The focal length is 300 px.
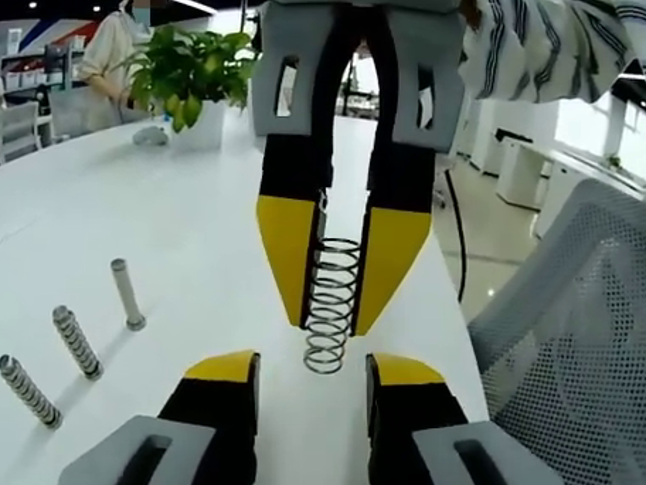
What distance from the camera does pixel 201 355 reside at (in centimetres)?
19.0

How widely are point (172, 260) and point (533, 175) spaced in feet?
11.985

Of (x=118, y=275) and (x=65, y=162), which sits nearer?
(x=118, y=275)

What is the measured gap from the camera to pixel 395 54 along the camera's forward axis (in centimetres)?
9.4

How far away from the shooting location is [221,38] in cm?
55.0

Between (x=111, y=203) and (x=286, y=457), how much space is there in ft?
1.405

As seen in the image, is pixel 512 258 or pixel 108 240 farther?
pixel 512 258

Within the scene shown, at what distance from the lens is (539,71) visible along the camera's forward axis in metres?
0.166

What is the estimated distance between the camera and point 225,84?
60.8 centimetres

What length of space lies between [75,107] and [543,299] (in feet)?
10.126

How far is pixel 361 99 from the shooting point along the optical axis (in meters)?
3.142

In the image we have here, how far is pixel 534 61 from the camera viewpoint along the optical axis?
15.8 cm

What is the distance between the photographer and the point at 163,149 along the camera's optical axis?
2.240ft

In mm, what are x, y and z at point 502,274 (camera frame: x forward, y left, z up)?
(1828, -1253, -248)

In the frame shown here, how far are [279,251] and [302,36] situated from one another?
3.26 inches

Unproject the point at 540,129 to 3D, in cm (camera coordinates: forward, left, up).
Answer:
(310.8, -301.7, 146.8)

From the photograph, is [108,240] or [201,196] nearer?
[108,240]

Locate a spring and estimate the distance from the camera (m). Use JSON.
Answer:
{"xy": [330, 305], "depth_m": 0.107}
